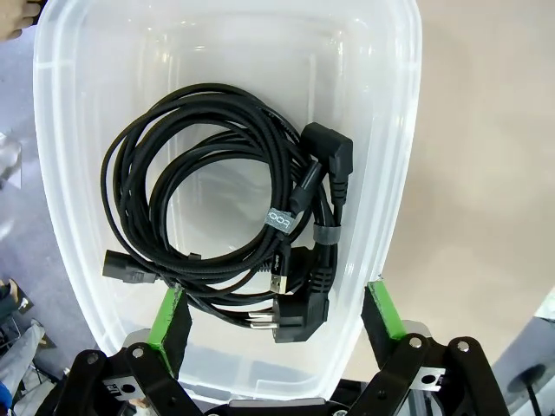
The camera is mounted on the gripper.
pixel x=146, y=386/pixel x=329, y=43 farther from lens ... pixel x=329, y=43
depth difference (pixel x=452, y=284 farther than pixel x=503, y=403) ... 242 mm
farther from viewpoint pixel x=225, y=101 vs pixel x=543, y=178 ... pixel x=543, y=178
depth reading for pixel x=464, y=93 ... 218 mm
